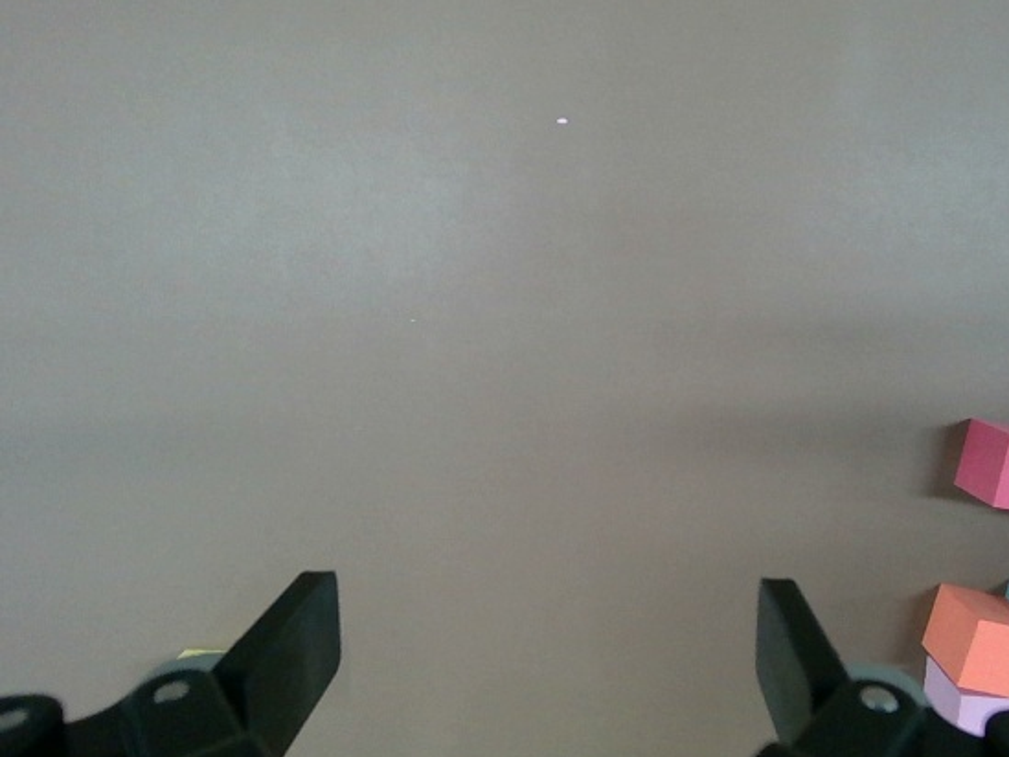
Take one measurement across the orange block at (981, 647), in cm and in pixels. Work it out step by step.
Physical size ≈ 8.2 cm
Opposite edges: (968, 690), (998, 597)
Apparent size = √((998 - 968)² + (690 - 597)²) = 98 px
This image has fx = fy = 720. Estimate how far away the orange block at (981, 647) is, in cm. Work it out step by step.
Depth = focal length × physical size / apparent size = 720 × 8.2 / 98 = 60.2 cm
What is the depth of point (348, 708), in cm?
63.3
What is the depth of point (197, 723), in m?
0.097
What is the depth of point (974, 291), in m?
0.590
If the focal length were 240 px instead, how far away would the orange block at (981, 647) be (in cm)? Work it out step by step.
Depth = focal length × physical size / apparent size = 240 × 8.2 / 98 = 20.1 cm
